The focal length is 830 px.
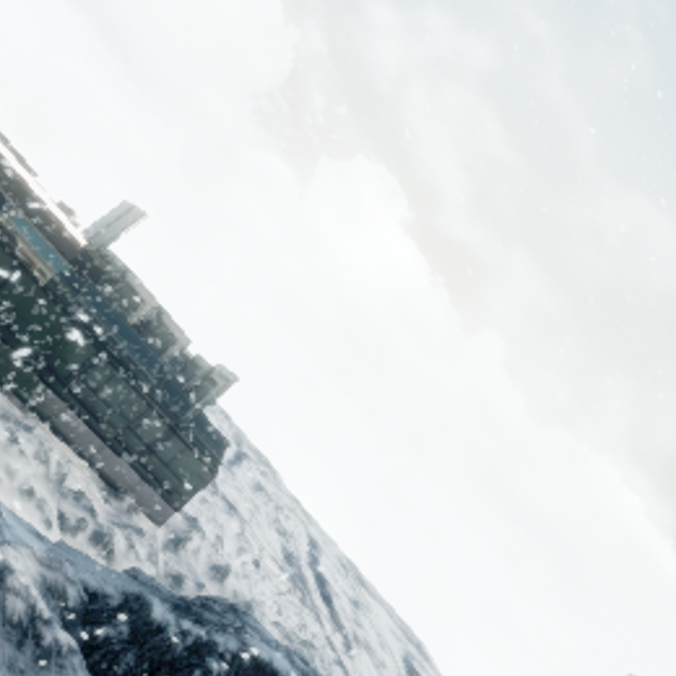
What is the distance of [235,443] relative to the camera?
5802 cm

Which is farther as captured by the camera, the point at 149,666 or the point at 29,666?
the point at 149,666

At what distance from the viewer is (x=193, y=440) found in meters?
29.6

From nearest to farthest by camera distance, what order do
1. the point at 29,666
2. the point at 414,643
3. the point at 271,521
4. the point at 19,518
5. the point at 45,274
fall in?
the point at 29,666, the point at 19,518, the point at 45,274, the point at 271,521, the point at 414,643

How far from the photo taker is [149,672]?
16413 mm

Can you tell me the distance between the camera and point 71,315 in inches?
1038

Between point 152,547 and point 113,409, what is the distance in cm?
449

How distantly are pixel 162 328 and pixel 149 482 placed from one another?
512 cm

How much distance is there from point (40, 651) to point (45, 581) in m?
2.33

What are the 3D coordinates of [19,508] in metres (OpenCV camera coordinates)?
(-7.57, 4.05, 21.93)

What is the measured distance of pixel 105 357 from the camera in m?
27.2

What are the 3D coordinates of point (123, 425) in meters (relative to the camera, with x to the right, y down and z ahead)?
(-6.63, 2.66, 28.02)

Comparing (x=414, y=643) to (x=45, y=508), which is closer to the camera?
(x=45, y=508)

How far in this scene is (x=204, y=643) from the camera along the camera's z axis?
1749 cm

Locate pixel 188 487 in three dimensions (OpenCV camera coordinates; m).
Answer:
(-4.85, 4.95, 29.62)

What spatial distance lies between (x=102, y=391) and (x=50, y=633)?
14.6m

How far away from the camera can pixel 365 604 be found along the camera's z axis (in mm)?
60742

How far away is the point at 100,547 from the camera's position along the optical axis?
78.3 feet

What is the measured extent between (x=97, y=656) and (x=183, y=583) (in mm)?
12377

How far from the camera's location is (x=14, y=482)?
22.2m

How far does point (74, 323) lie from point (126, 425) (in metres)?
3.78

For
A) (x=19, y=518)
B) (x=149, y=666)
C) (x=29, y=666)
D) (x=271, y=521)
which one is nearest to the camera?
(x=29, y=666)

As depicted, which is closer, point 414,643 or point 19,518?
point 19,518
